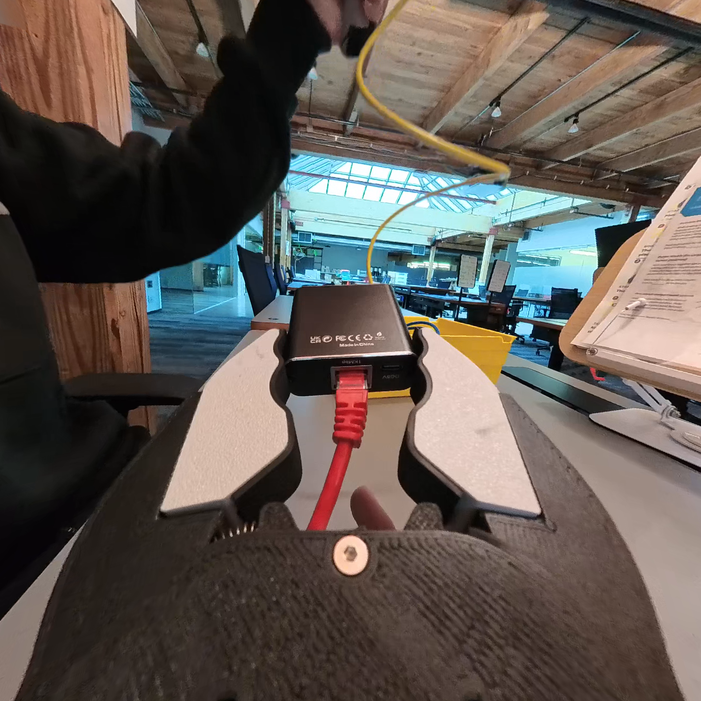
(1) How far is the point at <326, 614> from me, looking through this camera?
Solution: 4.3 centimeters from the camera.
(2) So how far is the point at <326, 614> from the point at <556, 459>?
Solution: Approximately 6.1 centimeters.
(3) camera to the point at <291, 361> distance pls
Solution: Depth: 11.2 centimeters.
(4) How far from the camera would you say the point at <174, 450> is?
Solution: 7.2 centimeters.
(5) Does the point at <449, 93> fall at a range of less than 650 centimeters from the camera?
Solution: Yep.
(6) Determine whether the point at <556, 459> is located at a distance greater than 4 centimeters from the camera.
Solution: Yep.
